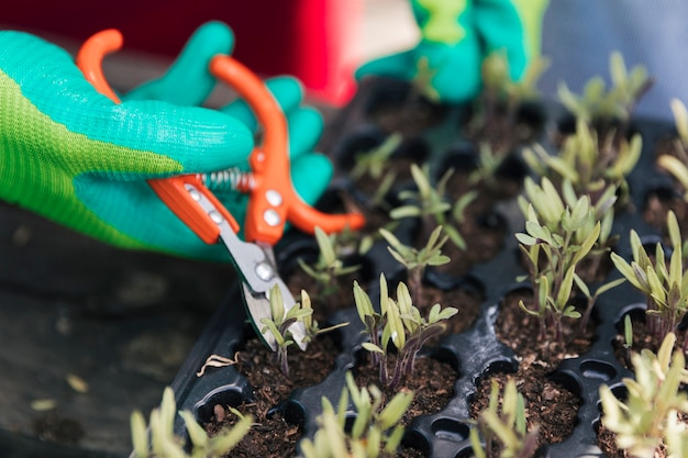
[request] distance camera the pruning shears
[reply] 65.5 centimeters
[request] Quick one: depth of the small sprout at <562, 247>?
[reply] 60.8 centimeters
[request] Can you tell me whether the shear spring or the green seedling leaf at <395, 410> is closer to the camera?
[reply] the green seedling leaf
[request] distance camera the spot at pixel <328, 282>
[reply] 65.5 centimeters
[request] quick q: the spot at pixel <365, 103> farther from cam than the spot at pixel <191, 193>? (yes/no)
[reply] yes
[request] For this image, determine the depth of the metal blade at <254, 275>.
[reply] 61.6 centimeters
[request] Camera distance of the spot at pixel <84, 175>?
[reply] 61.4 centimeters
